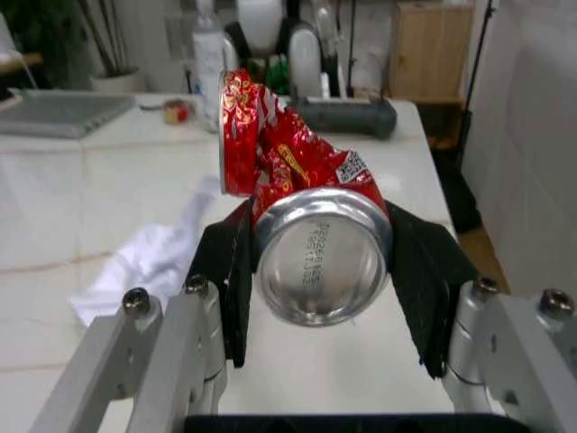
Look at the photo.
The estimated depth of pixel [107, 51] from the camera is 234.9cm.
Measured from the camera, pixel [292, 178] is 12.7cm away.
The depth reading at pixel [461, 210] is 162.0cm.
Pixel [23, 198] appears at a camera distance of 44.5cm.
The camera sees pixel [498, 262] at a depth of 140.5cm.
